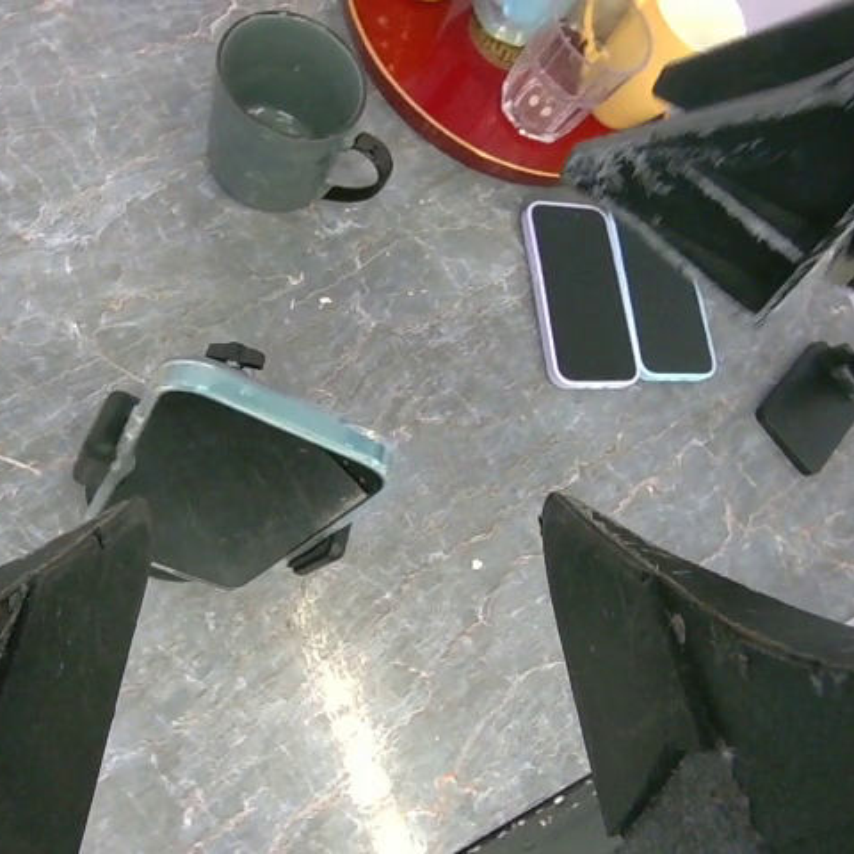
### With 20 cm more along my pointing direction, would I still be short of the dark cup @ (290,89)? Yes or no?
Yes

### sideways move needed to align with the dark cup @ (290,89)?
Left: 4.0 cm

